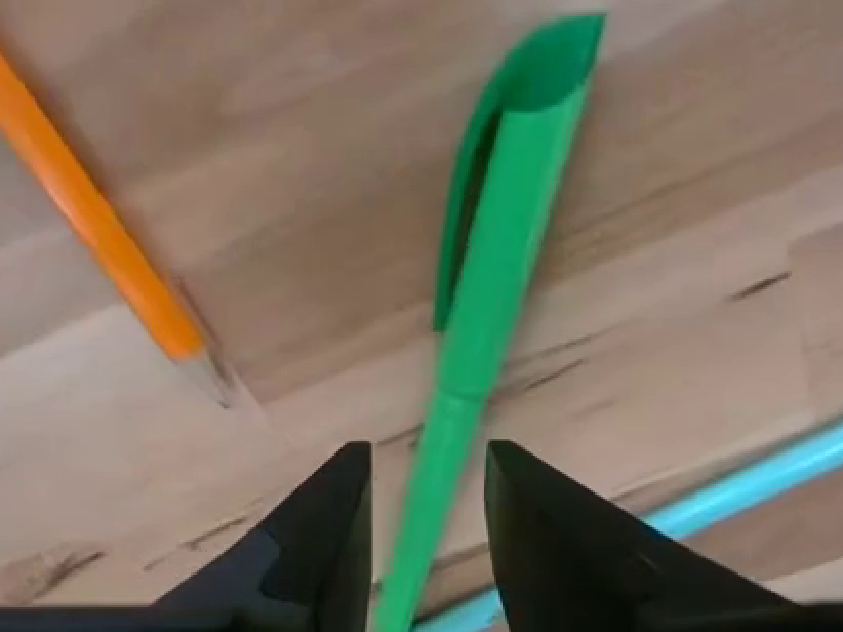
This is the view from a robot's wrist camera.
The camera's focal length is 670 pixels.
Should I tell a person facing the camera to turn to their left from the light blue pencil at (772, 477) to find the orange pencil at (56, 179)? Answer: no
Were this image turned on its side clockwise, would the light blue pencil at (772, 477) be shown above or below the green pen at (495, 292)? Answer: below
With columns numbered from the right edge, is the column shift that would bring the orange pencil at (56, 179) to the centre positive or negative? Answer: negative
